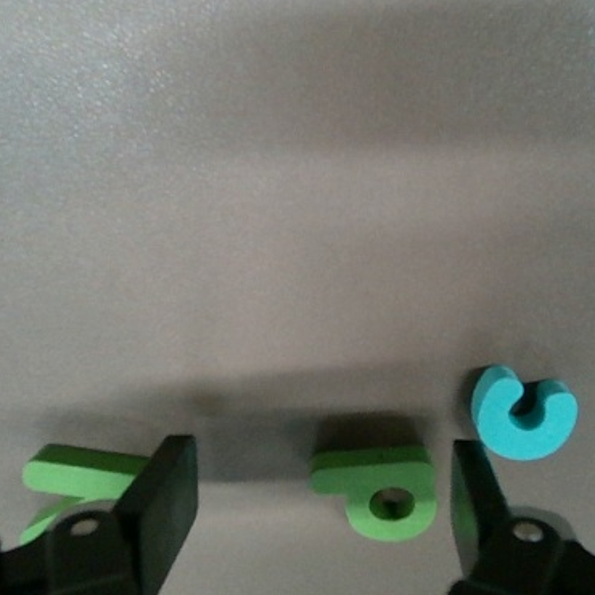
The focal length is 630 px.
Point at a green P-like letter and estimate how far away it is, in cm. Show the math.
Pixel: (386, 483)
Endpoints: (371, 448), (376, 540)
Size in the image = √((376 - 371)² + (540 - 448)²) = 92 px
Actual size ≈ 2.5 cm
Depth = focal length × actual size / size in the image = 630 × 2.5 / 92 = 17.1 cm
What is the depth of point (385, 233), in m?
0.149
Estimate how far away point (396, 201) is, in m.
0.148
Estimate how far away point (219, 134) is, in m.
0.142
